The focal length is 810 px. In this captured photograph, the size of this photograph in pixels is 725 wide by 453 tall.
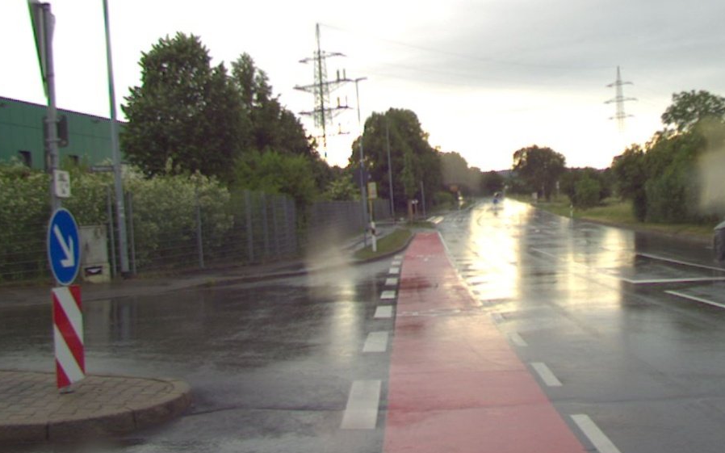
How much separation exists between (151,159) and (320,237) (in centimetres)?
1211

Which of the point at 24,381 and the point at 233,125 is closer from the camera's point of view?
the point at 24,381

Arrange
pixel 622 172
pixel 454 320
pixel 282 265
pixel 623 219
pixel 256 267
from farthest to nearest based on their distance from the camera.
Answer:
pixel 623 219 → pixel 622 172 → pixel 282 265 → pixel 256 267 → pixel 454 320

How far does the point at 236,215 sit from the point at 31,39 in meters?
17.9

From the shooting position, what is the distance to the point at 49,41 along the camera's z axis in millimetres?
6412

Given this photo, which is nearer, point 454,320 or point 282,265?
point 454,320

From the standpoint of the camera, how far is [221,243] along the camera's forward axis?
24.5 metres

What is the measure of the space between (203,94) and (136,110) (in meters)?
2.29

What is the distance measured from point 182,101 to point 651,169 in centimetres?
2771

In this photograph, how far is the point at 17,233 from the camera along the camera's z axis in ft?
59.8

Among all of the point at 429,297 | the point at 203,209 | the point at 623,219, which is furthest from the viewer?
the point at 623,219

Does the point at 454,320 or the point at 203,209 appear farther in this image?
the point at 203,209

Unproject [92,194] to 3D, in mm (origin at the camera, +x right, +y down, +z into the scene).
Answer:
(-6157, -718, 18971)

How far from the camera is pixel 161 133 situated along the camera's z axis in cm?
2655

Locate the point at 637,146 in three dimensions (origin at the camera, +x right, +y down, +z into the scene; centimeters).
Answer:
(1680, -476, 4809)

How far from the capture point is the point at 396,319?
11968 mm

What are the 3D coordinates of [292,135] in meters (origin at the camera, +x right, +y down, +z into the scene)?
(-3.24, -4.18, 38.23)

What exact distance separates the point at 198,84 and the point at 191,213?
7.66 m

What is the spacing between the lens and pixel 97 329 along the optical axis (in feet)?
61.2

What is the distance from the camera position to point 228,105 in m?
27.2

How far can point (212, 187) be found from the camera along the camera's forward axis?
26375 millimetres

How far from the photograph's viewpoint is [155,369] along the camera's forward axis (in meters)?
21.0

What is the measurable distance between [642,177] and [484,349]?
40.6 meters
